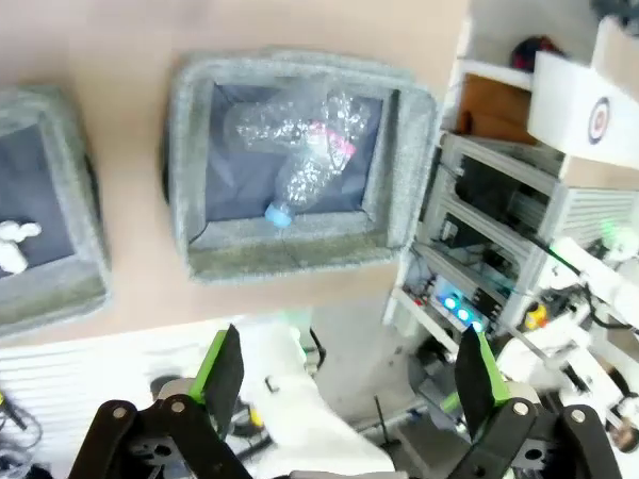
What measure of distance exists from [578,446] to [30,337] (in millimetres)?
508

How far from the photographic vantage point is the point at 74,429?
1.828 ft

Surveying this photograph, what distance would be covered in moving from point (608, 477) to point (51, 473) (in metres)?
0.906

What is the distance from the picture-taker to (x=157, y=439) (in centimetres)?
8.7

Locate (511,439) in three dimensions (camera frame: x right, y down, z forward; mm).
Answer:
(48, 50, 80)

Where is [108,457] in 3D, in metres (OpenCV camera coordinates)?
(-0.054, 0.055, 0.077)

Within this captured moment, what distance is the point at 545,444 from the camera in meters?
0.081

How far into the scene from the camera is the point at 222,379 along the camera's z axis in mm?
118

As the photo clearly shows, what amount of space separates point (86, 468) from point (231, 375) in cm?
6.3

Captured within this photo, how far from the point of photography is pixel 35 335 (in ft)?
1.193

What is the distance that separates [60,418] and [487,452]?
735 mm

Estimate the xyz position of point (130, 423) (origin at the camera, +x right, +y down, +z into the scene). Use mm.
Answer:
(-52, 50, 89)

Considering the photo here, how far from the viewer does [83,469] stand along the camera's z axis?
7.2 centimetres

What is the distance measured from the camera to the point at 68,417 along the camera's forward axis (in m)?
0.542

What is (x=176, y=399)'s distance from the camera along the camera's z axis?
0.318ft

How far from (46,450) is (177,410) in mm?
759

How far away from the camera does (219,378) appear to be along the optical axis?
4.62 inches
